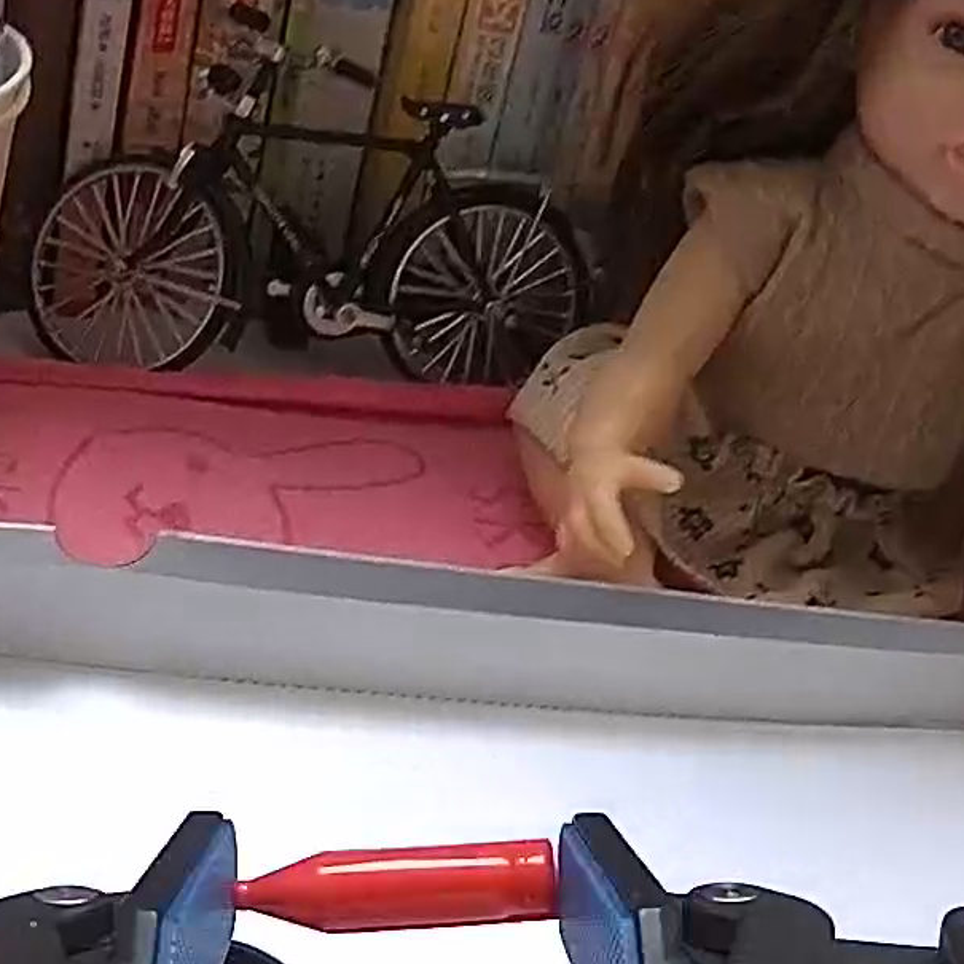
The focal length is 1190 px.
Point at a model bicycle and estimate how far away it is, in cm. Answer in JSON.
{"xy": [470, 273], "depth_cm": 35.3}
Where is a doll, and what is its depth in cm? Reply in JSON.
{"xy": [921, 201], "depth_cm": 27.0}
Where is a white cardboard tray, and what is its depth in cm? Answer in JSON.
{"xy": [886, 770], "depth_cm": 27.1}
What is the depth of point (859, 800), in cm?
26.2
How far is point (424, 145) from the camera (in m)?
0.34
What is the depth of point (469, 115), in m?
0.34
